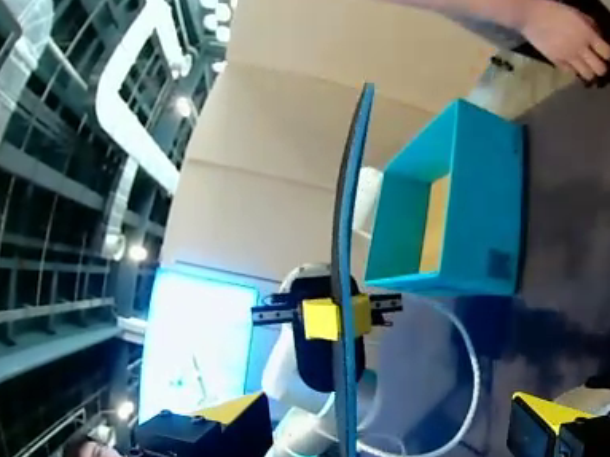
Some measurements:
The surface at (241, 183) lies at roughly 214 centimetres from the camera.
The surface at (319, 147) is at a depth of 219 centimetres.
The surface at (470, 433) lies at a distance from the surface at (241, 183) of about 194 centimetres.
